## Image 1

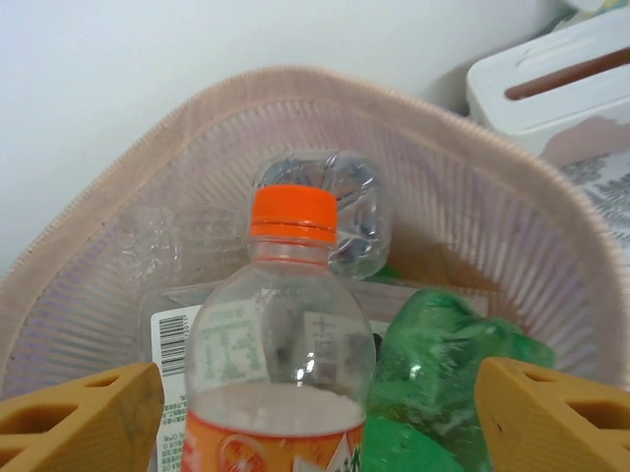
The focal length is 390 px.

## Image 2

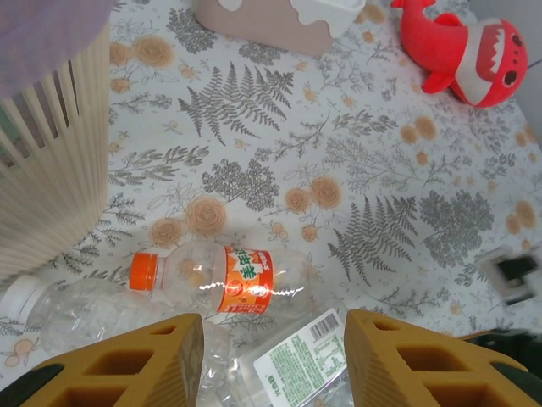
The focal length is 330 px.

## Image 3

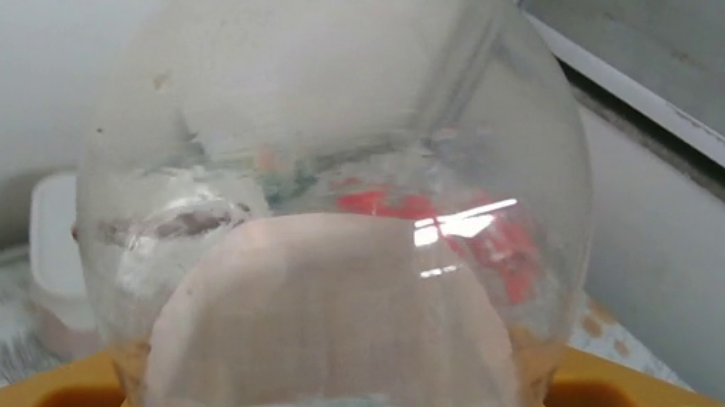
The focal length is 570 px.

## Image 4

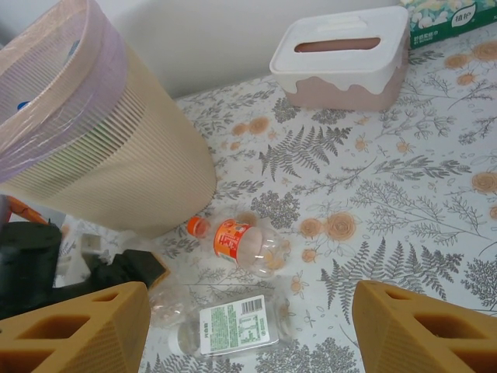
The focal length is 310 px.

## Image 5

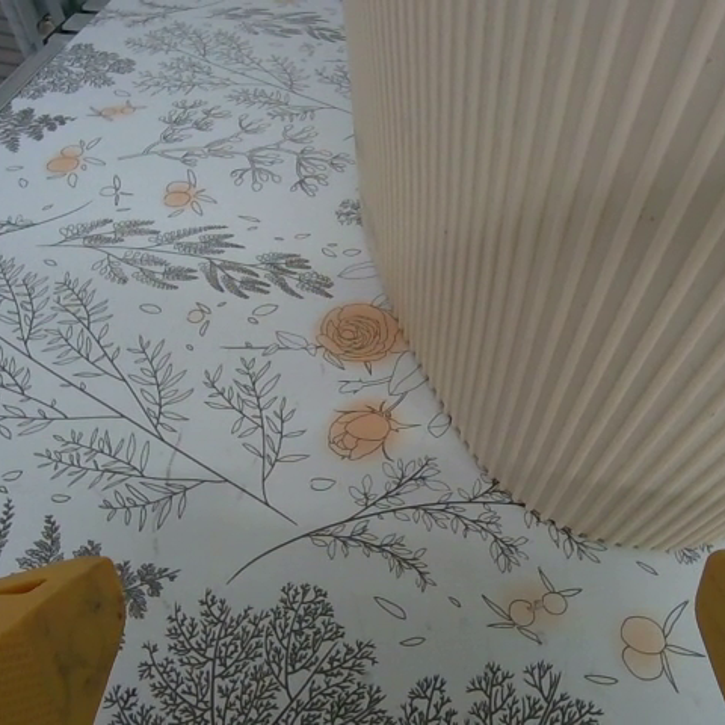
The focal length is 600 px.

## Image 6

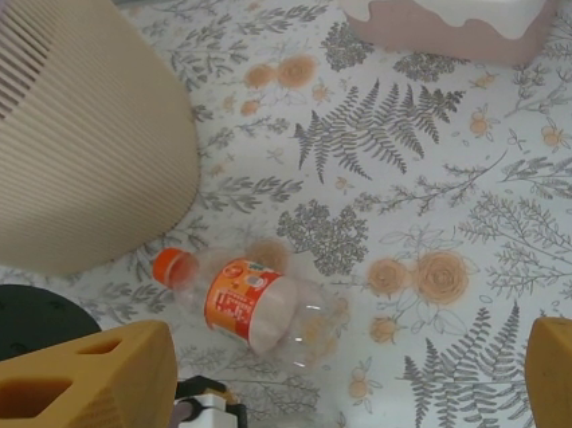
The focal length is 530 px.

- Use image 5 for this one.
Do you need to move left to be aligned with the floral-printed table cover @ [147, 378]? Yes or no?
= Yes.
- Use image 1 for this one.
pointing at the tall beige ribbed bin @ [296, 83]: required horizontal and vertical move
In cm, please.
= 1.2 left, 5.6 up
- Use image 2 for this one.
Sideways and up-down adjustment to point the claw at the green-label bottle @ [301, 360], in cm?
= 2.6 right, 17.9 down
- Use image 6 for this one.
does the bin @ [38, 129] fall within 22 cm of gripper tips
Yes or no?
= No.
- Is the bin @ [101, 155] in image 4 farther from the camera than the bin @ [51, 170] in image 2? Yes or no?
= Yes.
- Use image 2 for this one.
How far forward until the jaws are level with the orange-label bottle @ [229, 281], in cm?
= 14.7
